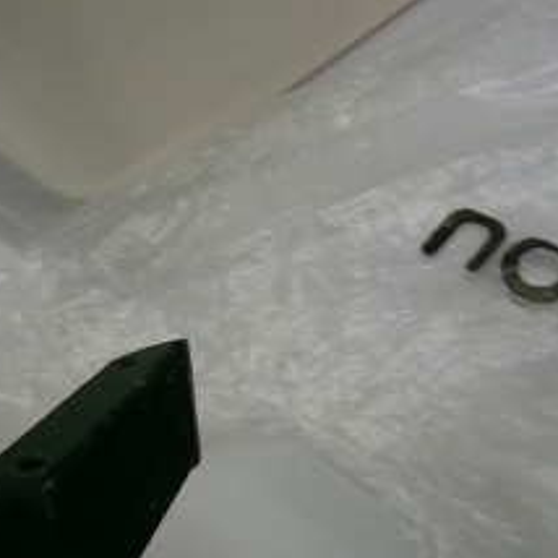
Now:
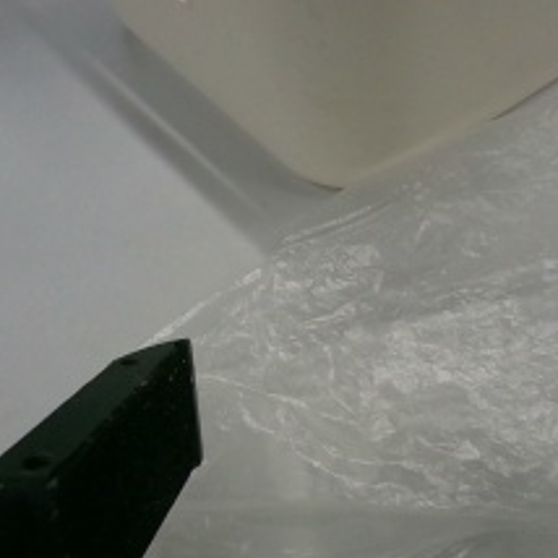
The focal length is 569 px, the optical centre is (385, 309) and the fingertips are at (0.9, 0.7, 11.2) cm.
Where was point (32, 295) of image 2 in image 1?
out of view
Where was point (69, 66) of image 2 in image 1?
out of view
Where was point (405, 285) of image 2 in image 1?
[139, 268]
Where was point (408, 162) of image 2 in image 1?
[144, 169]
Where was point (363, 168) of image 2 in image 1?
[106, 178]
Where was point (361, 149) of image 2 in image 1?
[94, 160]
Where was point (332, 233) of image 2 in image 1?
[75, 233]
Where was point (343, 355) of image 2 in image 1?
[84, 331]
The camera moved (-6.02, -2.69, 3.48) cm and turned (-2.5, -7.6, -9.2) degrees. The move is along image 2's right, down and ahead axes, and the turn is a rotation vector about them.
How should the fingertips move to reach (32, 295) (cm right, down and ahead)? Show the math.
Match in image 1: out of view, so can't triangulate
Depth by eye ≈ 17.6 cm
Right of the camera = (x - centre x) × depth / focal length = (32 - 385) × 17.6 / 569 = -10.9 cm
Down from the camera = (y - centre y) × depth / focal length = (295 - 309) × 17.6 / 569 = -0.4 cm
From the fingertips = (right, down, depth) - fingertips = (-10.9, -0.4, 17.6) - (0.9, 0.7, 11.2) = (-11.8, -1.1, 6.4) cm
Between the fingers? no
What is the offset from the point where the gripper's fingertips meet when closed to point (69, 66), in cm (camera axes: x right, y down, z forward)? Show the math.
Match in image 1: out of view, so can't triangulate
Depth by eye ≈ 24.2 cm
Right of the camera ≈ -13.6 cm
Down from the camera ≈ -10.5 cm
From the fingertips = (right, down, depth) - fingertips = (-13.6, -10.5, 24.2) - (0.9, 0.7, 11.2) = (-14.5, -11.2, 13.0) cm
Between the fingers? no
